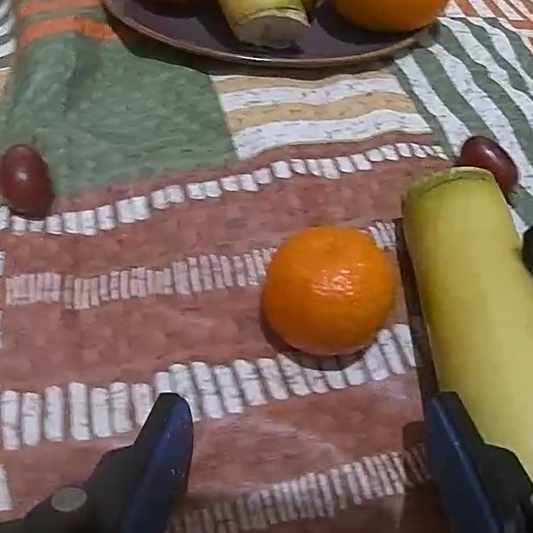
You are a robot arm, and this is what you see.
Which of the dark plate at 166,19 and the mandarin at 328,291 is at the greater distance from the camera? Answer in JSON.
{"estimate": "dark plate"}
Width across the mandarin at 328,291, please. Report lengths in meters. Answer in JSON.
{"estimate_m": 0.036}
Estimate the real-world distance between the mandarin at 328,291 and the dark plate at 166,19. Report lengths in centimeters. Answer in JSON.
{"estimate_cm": 17.5}
